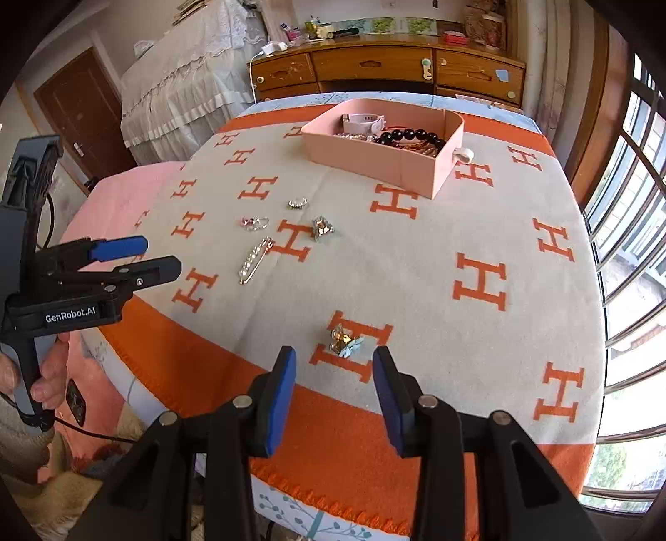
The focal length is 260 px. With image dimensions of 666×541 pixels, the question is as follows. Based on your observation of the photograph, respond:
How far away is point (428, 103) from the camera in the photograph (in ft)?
1.18

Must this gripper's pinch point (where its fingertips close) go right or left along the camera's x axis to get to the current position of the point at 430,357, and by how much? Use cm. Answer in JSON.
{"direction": "right", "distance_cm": 6.7}

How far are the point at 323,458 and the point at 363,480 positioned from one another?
0.103 feet

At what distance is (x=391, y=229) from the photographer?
0.23 meters

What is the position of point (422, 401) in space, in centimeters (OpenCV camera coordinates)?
(3.1, 4.0, 7.8)

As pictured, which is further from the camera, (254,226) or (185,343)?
(254,226)

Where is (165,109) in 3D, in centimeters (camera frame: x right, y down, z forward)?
(-105.9, -112.1, 104.2)

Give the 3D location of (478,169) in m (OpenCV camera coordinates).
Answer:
(0.172, -0.140, 0.246)

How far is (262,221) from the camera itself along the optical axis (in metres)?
0.27

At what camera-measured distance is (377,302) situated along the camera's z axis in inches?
7.61

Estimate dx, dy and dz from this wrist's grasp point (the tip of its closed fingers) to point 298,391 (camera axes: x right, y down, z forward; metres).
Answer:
(-0.026, 0.039, 0.042)

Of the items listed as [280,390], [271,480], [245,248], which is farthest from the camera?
[245,248]

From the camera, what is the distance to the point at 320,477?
0.14 metres

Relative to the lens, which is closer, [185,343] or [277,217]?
[185,343]

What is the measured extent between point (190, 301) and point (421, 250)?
0.748 ft

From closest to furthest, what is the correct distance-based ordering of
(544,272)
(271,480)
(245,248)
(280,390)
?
(280,390)
(271,480)
(544,272)
(245,248)

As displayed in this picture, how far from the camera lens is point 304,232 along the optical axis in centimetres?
24.4

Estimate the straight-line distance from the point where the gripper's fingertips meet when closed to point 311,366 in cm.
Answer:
5.7

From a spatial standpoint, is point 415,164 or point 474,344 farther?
point 415,164

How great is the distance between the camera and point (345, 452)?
144 mm

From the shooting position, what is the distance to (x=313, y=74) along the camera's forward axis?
2.655 ft

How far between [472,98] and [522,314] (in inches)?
32.02

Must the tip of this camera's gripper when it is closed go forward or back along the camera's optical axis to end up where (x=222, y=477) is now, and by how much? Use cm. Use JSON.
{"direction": "back", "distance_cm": 8.5}

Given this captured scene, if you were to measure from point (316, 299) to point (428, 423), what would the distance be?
0.485ft

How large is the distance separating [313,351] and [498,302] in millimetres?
150

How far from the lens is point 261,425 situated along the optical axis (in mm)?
67

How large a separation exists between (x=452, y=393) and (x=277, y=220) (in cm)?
22.9
